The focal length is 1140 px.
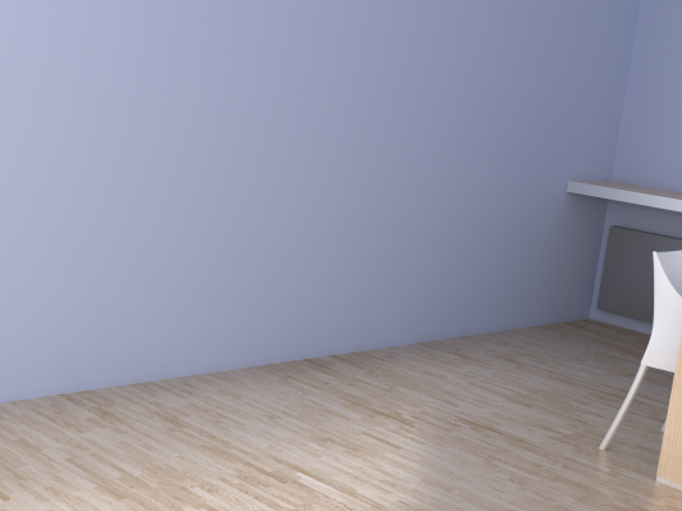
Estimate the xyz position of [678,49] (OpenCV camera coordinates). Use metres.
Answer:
(1.88, -1.16, 6.62)

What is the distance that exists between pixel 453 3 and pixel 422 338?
1685 millimetres

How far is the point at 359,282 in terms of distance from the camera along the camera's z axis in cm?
547

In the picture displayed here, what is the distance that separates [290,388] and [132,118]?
1.33 meters

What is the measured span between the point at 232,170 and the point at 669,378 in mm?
2516

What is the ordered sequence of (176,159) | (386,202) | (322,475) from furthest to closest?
(386,202) → (176,159) → (322,475)

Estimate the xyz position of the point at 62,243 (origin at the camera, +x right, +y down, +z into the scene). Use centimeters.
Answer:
(-104, -4, 419)

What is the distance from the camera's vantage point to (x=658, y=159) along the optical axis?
22.1 feet

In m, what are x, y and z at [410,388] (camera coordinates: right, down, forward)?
(0.30, 0.58, 5.03)

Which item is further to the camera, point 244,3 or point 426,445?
point 244,3

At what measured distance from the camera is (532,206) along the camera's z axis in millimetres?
6394

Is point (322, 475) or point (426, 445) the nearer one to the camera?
point (322, 475)

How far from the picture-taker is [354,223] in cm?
536

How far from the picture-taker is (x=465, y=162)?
19.3ft

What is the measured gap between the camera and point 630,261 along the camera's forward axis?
6.79 m

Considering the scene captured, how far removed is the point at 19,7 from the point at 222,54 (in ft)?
3.12

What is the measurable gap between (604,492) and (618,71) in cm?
336

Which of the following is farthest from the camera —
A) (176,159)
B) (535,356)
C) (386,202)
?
(535,356)

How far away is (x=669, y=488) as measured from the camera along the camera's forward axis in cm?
417

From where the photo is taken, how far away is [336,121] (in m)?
5.13

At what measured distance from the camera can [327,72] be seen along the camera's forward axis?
16.5 feet

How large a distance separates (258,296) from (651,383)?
202 centimetres
